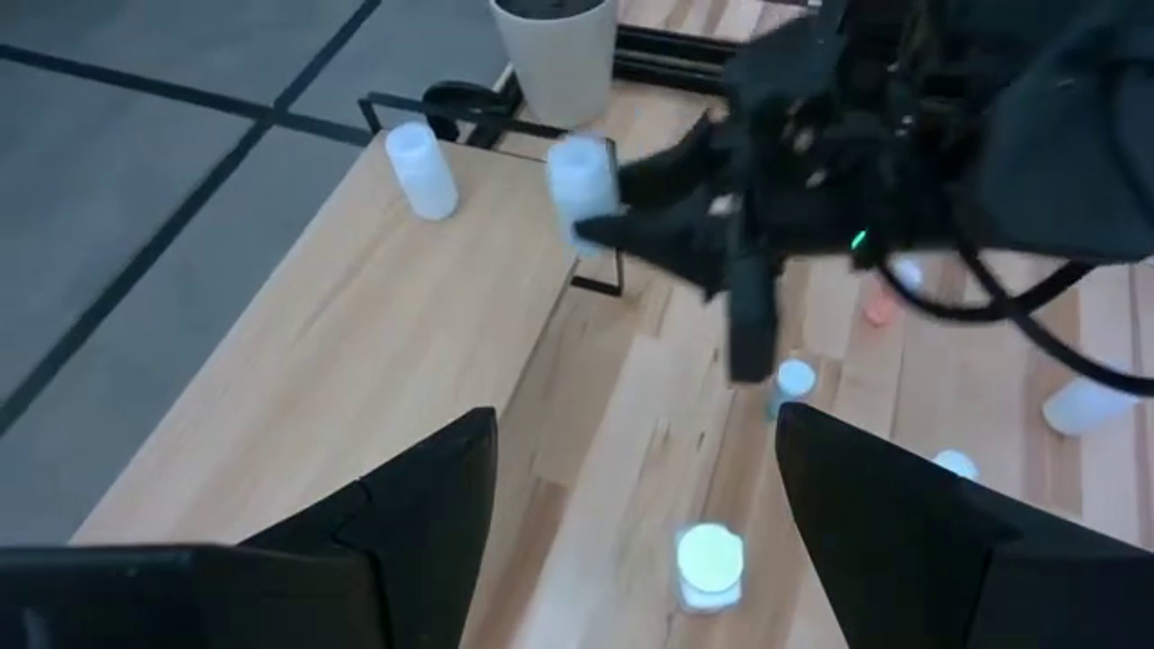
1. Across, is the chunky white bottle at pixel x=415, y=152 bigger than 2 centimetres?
Yes.
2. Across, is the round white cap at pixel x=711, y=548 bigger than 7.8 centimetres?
No.
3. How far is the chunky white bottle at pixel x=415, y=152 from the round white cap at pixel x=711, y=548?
Approximately 30.4 centimetres.
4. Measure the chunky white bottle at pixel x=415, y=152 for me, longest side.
Approximately 6.7 centimetres.
